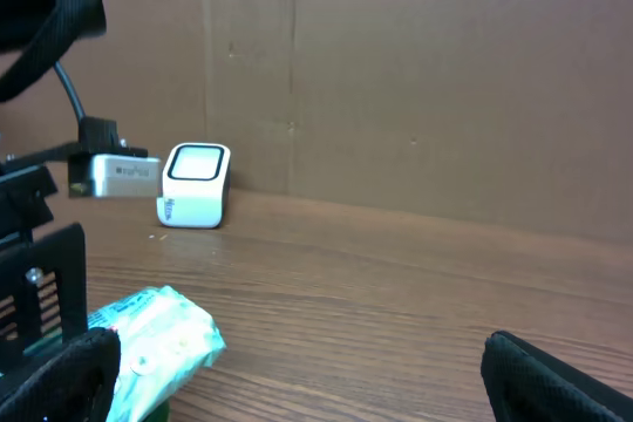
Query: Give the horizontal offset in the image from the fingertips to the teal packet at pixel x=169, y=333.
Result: From here, 7 centimetres to the left.
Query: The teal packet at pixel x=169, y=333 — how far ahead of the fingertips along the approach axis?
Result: Approx. 8 centimetres.
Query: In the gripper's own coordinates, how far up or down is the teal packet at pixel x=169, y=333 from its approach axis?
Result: It's 7 centimetres down.
